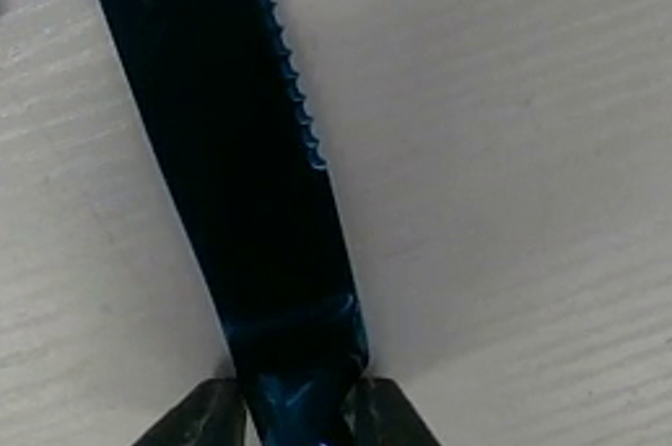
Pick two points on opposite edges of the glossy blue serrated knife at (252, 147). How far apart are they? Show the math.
Physical size ≈ 1.9 cm
Edges: (166, 179), (310, 127)
Size in pixels = √((310 - 166)² + (179 - 127)²) = 153 px
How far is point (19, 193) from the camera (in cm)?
12.7
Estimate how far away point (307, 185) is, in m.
0.129
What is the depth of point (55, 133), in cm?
12.4
